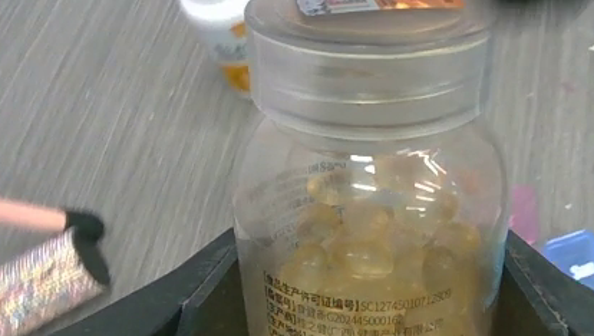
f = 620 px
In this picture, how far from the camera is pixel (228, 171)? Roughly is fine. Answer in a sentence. The depth of pixel (228, 171) is 395 mm.
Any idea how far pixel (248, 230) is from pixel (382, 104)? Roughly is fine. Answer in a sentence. The real-world distance between pixel (248, 230) and pixel (382, 104) is approximately 34 mm.
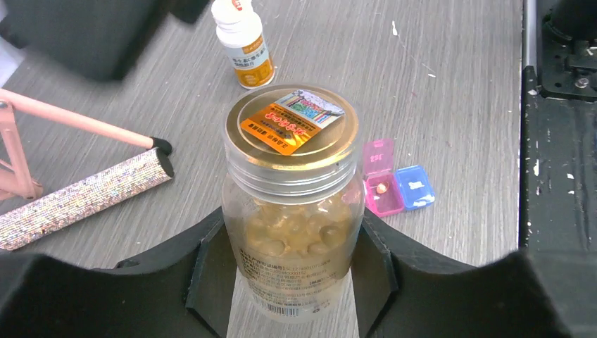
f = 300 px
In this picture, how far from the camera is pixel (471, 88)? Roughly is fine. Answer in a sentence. The depth of pixel (471, 88) is 349 mm.
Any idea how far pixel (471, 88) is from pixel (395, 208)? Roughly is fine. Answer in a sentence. The real-world distance between pixel (471, 88) and pixel (395, 208) is approximately 180 mm.
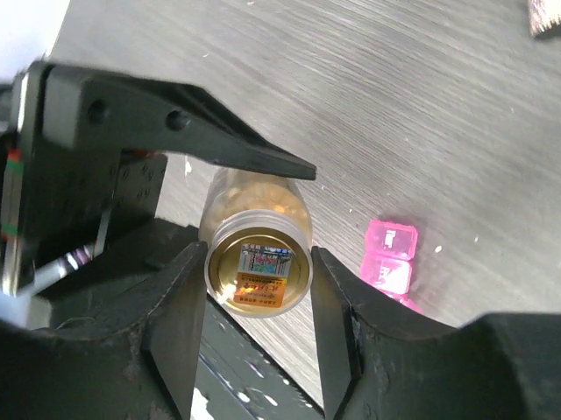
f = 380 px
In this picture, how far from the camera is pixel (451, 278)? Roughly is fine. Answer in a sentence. The depth of pixel (451, 278) is 313 mm.
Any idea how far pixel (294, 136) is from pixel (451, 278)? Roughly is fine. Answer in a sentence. The real-world distance between pixel (294, 136) and pixel (451, 278) is approximately 188 mm.
